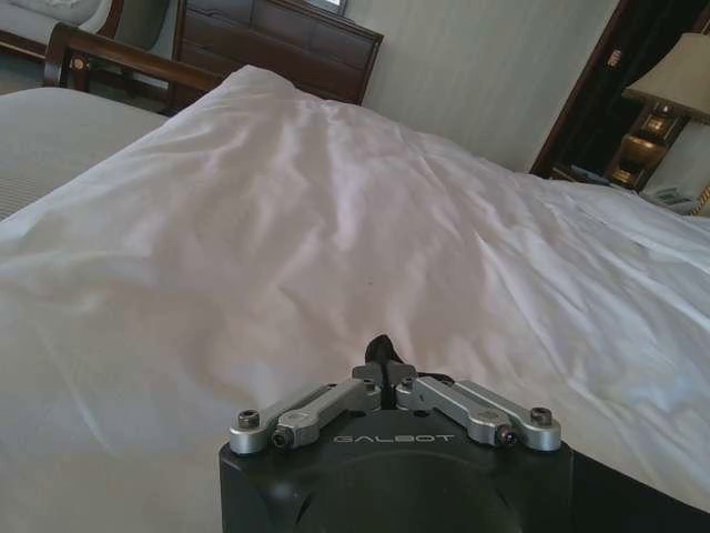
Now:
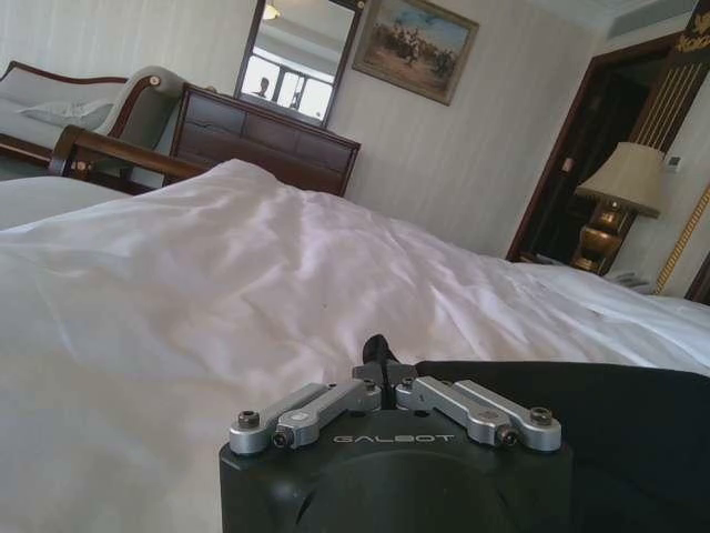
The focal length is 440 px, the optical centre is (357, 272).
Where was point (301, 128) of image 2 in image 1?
[316, 16]
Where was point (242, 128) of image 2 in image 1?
[251, 16]
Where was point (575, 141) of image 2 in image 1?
[627, 29]
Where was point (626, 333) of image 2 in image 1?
[678, 277]
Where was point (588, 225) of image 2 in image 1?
[632, 133]
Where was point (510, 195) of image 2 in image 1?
[545, 94]
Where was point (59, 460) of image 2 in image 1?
out of view
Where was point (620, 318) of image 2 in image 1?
[668, 253]
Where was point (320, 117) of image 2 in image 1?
[336, 2]
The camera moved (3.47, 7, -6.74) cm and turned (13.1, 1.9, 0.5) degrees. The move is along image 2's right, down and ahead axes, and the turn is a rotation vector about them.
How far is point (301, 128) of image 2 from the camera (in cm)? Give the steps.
Match in image 1: (316, 16)
Lens distortion: small
Without the rotation = (316, 16) rotated by (-13.1, -1.9, -0.5) degrees = (304, 136)
Shift in y = 136 - 128 = 8 px, too small to triangulate
Depth ≈ 283.1 cm
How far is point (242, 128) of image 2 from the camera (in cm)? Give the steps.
Match in image 1: (251, 16)
Lens distortion: small
Without the rotation = (251, 16) rotated by (-13.1, -1.9, -0.5) degrees = (245, 136)
Shift in y = 136 - 128 = 8 px, too small to triangulate
Depth ≈ 278.5 cm
